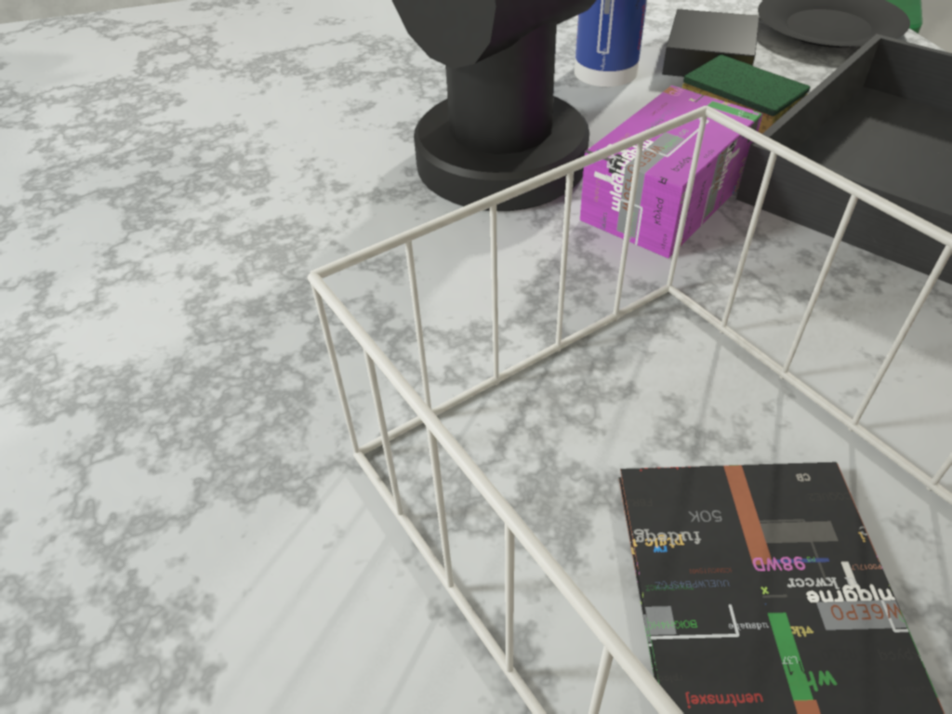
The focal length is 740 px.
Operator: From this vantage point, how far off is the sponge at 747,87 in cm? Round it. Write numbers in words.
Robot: sixty-five centimetres
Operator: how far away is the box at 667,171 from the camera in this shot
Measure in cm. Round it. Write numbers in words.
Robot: fifty centimetres
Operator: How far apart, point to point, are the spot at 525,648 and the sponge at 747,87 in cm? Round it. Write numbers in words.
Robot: fifty-three centimetres
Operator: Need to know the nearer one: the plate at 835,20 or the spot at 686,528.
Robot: the spot at 686,528
